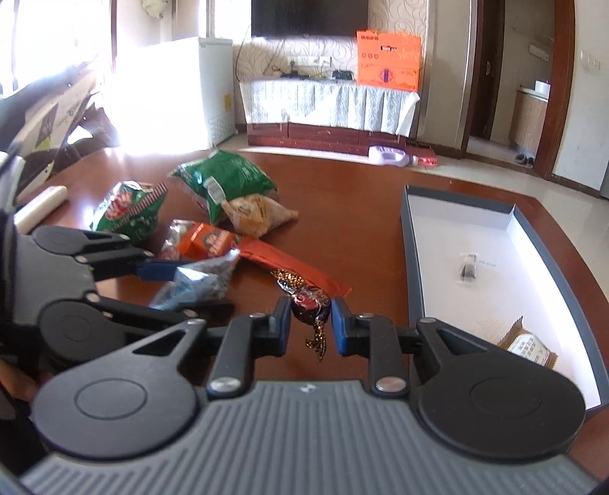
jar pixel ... Not in view.
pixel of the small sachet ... (468, 267)
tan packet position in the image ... (529, 345)
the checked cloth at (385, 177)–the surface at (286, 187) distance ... Can't see any checked cloth.
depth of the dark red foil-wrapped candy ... 0.130 metres.
